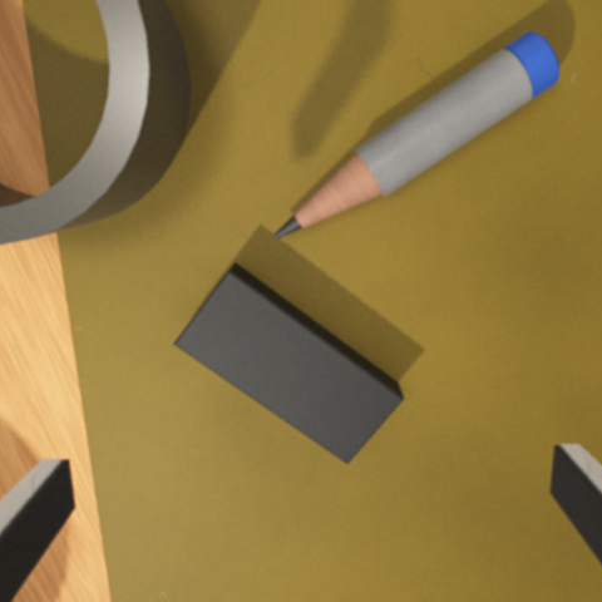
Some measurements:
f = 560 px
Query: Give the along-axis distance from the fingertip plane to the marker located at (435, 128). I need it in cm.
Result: 6.7 cm.
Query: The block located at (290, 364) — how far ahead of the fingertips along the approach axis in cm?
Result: 7.0 cm.
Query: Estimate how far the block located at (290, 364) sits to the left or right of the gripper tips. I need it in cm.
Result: 0.9 cm to the left.
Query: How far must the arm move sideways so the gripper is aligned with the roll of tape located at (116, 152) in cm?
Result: 5.1 cm to the left.
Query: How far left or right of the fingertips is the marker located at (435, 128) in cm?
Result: 3.8 cm to the right.
